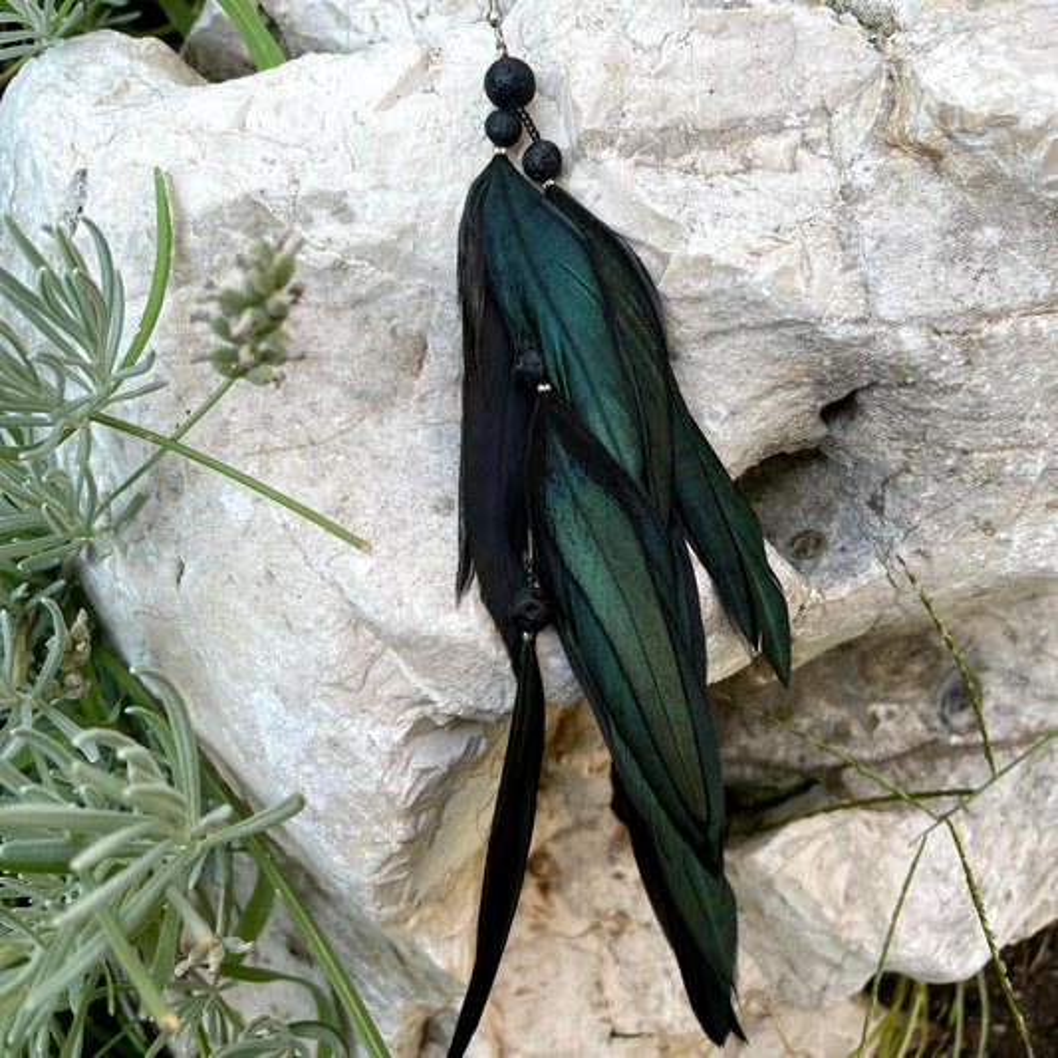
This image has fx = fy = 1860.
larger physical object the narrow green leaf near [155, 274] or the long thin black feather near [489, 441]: The long thin black feather.
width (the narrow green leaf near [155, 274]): 3 mm.
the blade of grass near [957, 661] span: 49 mm.
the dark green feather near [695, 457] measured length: 102 mm.
